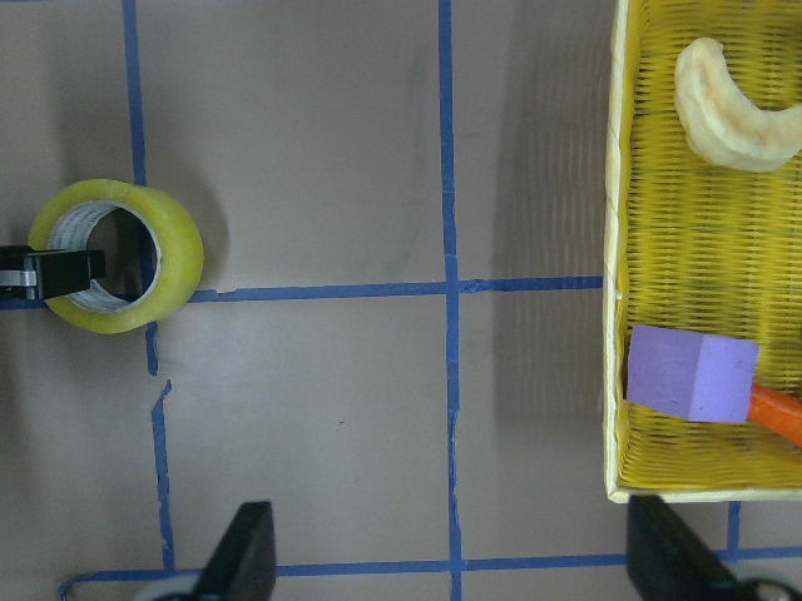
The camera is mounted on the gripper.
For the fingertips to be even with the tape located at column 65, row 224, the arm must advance 11 inches.
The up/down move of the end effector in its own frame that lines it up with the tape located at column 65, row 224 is 3 inches up.
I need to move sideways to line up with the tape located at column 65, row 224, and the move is 10 inches to the left.
